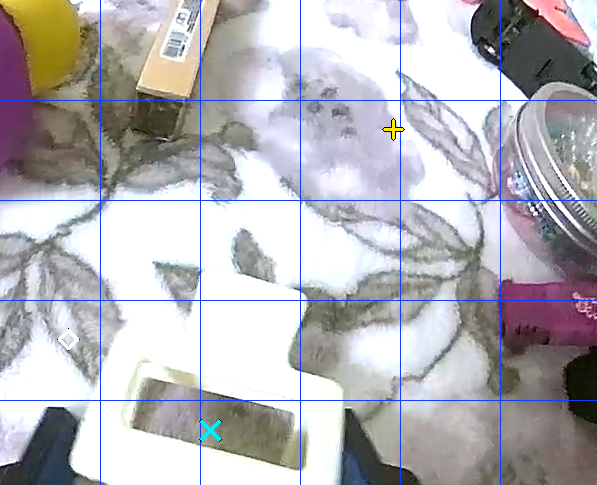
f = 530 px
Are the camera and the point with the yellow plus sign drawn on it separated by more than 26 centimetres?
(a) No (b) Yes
a
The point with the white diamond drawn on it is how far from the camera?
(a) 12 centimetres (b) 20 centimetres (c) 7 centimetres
a
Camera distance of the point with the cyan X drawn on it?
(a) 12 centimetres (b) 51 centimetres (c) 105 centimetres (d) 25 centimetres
a
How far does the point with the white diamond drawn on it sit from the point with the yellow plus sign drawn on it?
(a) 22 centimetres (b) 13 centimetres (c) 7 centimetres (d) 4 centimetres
b
